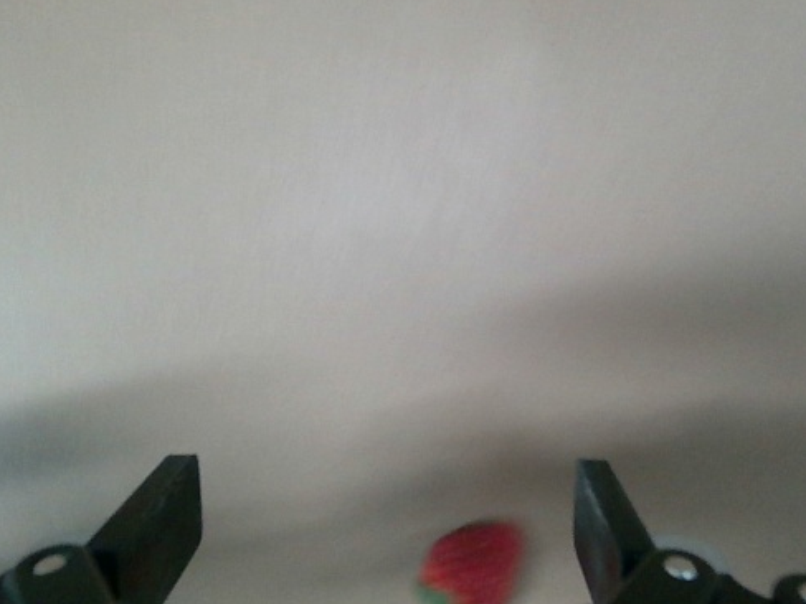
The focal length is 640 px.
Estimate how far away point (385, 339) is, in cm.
23.7
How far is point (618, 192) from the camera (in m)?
0.22
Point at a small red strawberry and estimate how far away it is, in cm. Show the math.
Location: (471, 566)
Edges: (422, 563), (512, 585)
Span in pixels = sqrt((512 - 422)^2 + (585 - 563)^2) = 93 px
Real span ≈ 3.3 cm
Distance = focal length * real span / span in pixels = 640 * 3.3 / 93 = 22.7 cm
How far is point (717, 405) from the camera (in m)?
0.21
